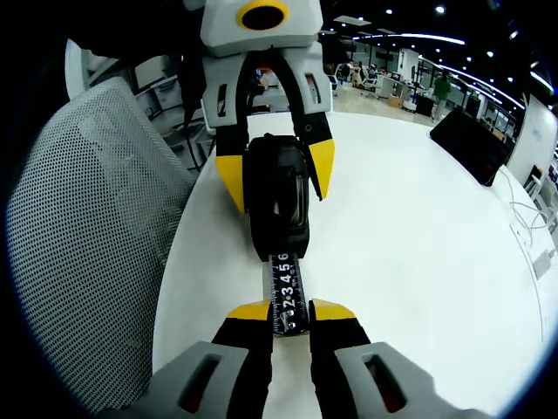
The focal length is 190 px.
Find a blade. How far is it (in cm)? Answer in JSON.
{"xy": [287, 283], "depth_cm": 12.4}
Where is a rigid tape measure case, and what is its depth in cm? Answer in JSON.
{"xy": [277, 197], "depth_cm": 12.3}
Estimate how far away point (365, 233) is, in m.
0.17
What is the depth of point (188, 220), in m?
0.19
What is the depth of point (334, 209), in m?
0.20
